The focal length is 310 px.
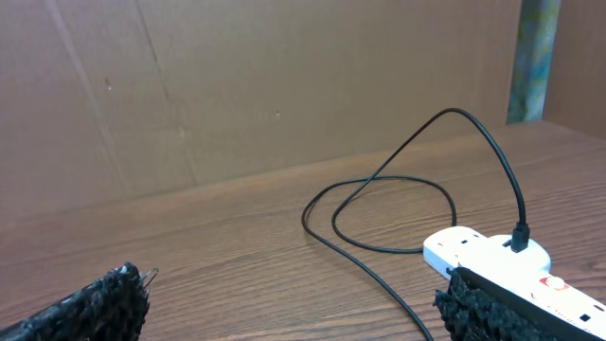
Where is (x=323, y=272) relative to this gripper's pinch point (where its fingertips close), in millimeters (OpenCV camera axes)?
(27, 87, 267)

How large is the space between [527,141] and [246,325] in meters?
0.588

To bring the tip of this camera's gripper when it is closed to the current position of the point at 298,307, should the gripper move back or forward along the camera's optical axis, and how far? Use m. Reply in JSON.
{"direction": "forward", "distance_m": 0.226}

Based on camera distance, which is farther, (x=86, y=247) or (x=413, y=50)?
(x=413, y=50)

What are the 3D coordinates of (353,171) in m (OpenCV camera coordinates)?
(0.101, 0.005, 0.583)

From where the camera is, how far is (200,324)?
0.322 meters

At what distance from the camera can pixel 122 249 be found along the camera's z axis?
47.8 cm

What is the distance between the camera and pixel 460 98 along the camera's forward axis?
625 millimetres

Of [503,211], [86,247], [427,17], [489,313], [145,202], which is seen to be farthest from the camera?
[145,202]

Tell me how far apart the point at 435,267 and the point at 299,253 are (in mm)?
162

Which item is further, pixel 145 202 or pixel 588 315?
pixel 145 202

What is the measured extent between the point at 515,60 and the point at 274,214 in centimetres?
57.2

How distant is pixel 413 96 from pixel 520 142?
0.215 metres

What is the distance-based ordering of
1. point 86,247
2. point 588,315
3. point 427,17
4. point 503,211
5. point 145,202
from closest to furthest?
point 588,315
point 503,211
point 86,247
point 427,17
point 145,202

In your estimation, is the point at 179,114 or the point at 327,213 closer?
the point at 327,213

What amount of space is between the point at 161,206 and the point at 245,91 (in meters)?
0.274

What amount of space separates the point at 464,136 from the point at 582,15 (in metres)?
0.270

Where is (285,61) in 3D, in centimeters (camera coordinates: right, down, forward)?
(-2.8, -19.9, 56.7)

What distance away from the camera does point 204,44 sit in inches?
21.45

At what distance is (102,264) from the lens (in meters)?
0.450

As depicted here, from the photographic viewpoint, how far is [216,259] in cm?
41.8

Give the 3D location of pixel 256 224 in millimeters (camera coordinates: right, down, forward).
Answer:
(-69, 86, 477)

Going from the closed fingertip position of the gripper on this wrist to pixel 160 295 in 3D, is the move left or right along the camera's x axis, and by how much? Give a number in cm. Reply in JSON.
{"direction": "left", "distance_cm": 17.0}

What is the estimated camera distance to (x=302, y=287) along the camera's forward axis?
34.6cm

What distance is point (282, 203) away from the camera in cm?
52.4

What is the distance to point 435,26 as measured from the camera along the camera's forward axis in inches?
22.28

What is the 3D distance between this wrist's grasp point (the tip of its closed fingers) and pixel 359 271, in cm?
27.8
